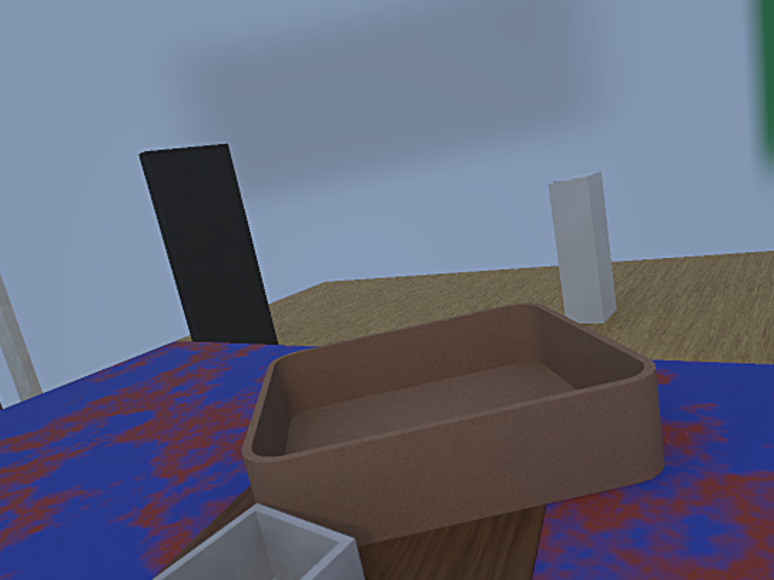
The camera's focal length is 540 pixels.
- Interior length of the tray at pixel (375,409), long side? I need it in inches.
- ~10.0 inches.
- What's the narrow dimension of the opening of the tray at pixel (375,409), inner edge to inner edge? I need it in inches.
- ~8.5 inches.
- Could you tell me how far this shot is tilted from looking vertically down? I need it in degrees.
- ~79 deg.
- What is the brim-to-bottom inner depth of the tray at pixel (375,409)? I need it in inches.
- ~2.4 inches.
